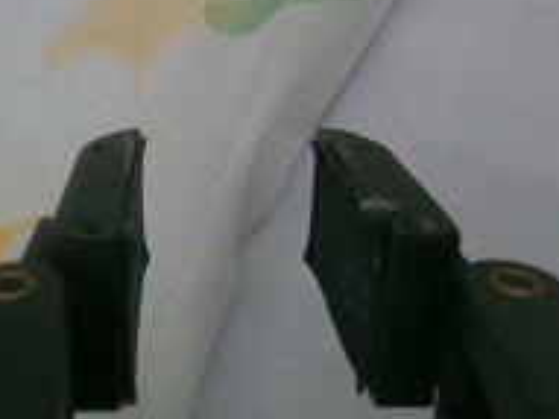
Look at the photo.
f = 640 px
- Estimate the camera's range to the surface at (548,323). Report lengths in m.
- It's about 0.070 meters away.
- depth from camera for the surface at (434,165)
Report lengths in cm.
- Approximately 15.6 centimeters.
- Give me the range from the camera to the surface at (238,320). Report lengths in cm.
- 14.5 centimeters from the camera.
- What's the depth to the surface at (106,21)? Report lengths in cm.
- Around 18.2 centimeters.
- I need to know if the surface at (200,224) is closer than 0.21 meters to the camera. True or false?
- True
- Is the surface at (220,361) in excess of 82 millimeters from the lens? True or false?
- True
